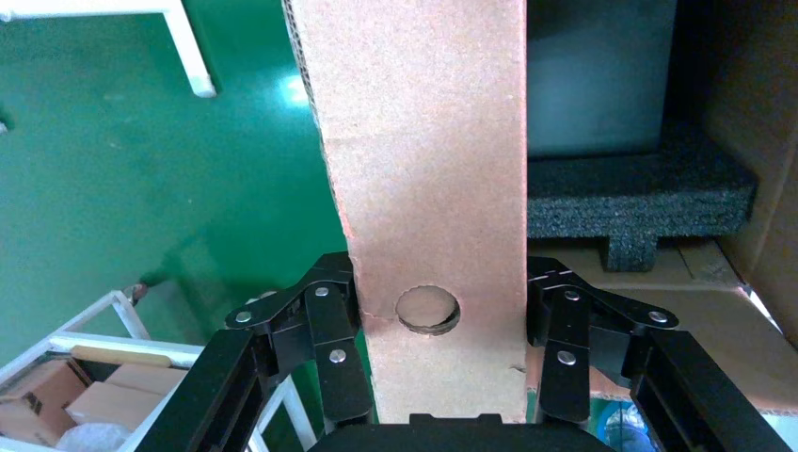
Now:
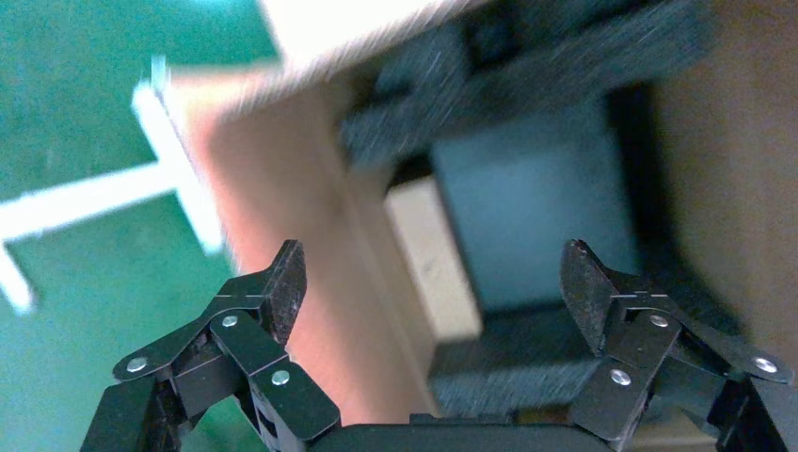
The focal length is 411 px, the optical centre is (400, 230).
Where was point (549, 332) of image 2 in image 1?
[565, 175]
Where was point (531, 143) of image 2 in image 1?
out of view
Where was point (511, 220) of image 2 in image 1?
[551, 57]
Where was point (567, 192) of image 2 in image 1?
[620, 32]
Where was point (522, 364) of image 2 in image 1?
[534, 196]
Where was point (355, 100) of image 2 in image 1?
out of view
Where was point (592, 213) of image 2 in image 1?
[639, 61]
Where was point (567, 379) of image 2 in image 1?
[577, 213]
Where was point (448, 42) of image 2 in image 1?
out of view
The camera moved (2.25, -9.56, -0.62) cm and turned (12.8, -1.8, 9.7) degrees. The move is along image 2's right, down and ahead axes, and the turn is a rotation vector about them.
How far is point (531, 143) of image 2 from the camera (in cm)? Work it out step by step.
In image 1: out of view, so can't triangulate
Depth ~ 41.9 cm
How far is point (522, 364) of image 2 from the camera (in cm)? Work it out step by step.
In image 1: (534, 196)
Lens distortion: small
Without the rotation = (534, 196) rotated by (-12.8, 1.8, -9.7) degrees = (549, 264)
Disparity in y = 264 - 364 = -100 px
Pixels from centre = 264 - 230 = 34 px
Depth = (focal length * move down - pixels from centre * move ahead) / disparity = (411 * (-9.56) - 34 * (-0.62)) / (-100) = (-3929.16 - (-21.08)) / (-100) = -3908.08 / (-100) = 39.1 cm
